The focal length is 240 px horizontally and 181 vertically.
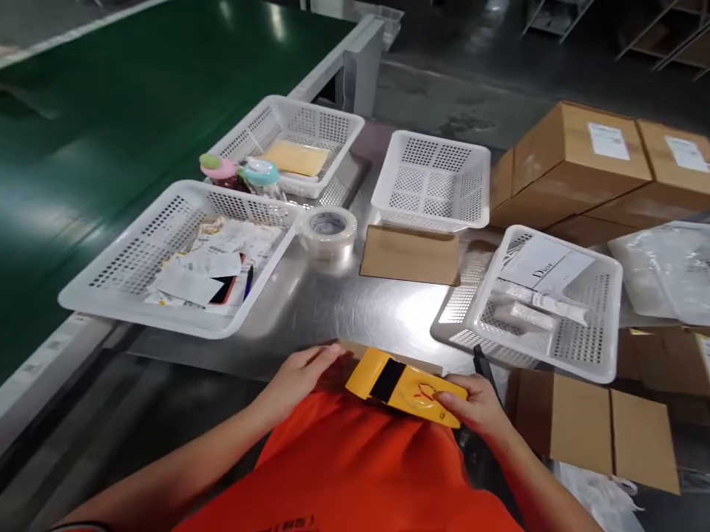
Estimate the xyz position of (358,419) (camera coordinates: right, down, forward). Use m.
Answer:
(0.005, 0.259, 0.295)

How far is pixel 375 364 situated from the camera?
0.888 feet

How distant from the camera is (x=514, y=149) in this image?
629 millimetres

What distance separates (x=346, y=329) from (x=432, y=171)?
2.322 feet

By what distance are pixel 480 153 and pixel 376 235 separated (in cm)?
46.3

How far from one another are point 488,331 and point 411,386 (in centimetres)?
40.2

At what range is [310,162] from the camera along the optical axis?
82.9 centimetres

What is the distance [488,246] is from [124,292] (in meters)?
0.92

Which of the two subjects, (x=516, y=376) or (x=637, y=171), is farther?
(x=516, y=376)

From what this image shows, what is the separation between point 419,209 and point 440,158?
0.25 meters

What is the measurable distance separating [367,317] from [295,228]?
0.32 metres

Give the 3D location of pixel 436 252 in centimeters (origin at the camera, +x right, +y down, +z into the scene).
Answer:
(23.1, -5.2, 64.9)

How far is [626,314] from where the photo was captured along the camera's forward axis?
2.087 feet

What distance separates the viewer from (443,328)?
1.833ft

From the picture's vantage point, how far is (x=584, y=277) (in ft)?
1.93

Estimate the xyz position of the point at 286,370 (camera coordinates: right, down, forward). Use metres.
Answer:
(-0.078, 0.161, 0.276)

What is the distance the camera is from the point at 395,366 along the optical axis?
0.968 feet

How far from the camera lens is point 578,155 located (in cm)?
42.1

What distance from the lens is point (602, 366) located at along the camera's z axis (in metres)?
0.45
